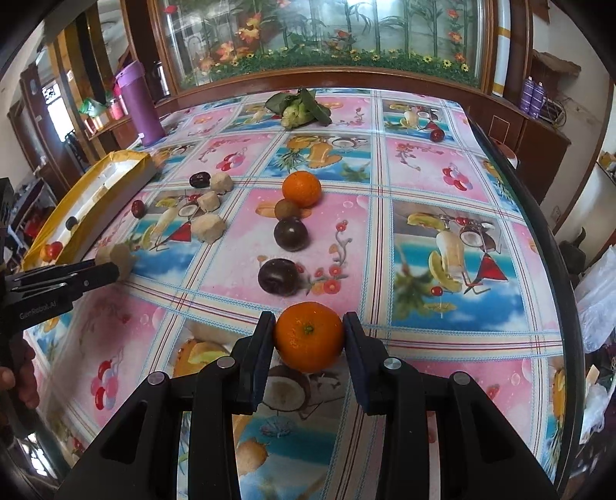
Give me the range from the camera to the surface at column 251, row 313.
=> 15.8 centimeters
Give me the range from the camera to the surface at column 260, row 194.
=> 23.6 centimeters
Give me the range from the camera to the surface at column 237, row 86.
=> 101.1 centimeters
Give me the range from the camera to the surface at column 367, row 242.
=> 18.6 centimeters
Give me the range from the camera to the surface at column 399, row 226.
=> 19.3 centimeters
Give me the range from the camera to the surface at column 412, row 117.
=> 33.6 centimeters
